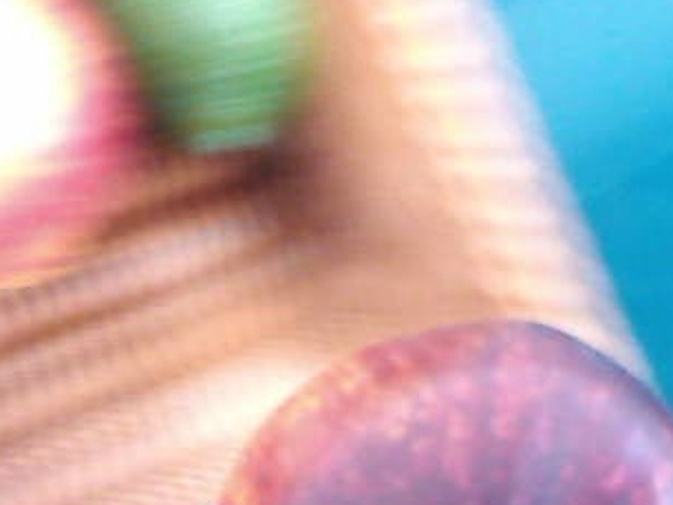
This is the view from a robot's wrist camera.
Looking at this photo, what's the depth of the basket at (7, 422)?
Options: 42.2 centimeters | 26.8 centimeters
26.8 centimeters
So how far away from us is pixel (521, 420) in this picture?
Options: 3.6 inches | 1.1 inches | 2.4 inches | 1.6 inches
3.6 inches
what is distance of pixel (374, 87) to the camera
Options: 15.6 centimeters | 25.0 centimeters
25.0 centimeters
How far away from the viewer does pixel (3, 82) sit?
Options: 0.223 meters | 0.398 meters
0.223 meters
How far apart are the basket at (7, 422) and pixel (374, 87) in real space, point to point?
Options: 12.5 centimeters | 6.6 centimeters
12.5 centimeters
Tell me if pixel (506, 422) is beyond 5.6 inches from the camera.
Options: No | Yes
No
